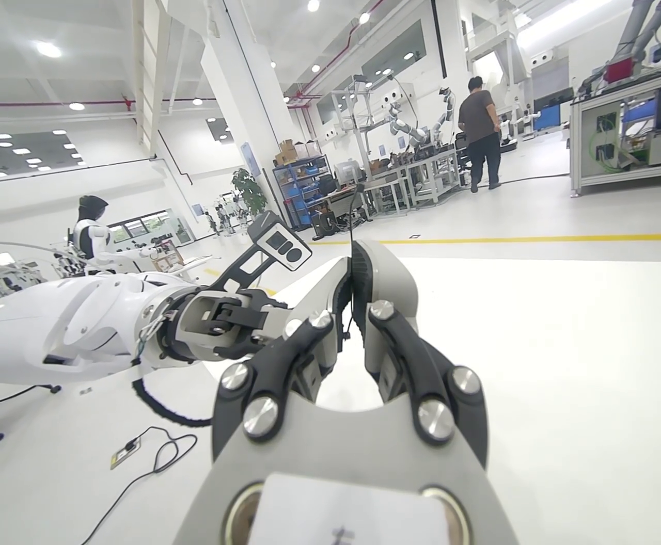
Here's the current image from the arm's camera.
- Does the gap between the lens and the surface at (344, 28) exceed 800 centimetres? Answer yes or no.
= no
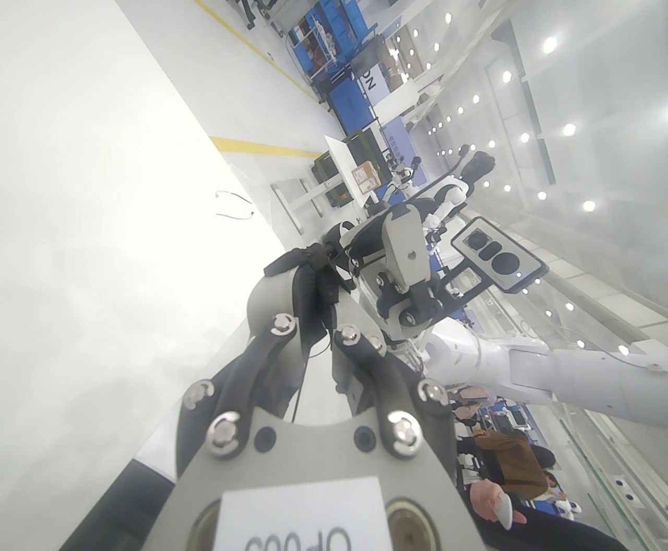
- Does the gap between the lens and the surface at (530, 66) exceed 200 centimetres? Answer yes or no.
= yes
